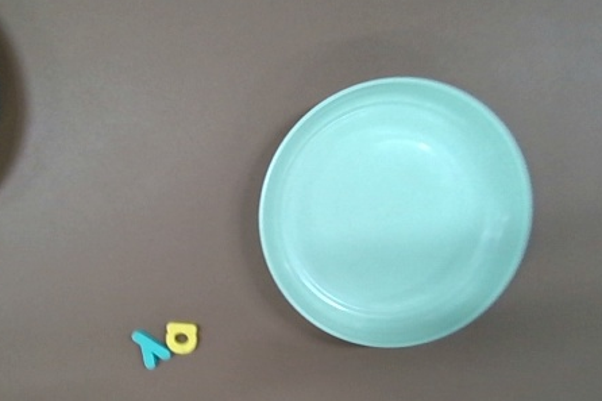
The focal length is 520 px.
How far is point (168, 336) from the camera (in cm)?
42.7
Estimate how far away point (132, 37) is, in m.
0.396
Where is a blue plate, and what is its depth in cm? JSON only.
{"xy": [394, 211], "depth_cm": 40.4}
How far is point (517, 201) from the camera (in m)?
0.383
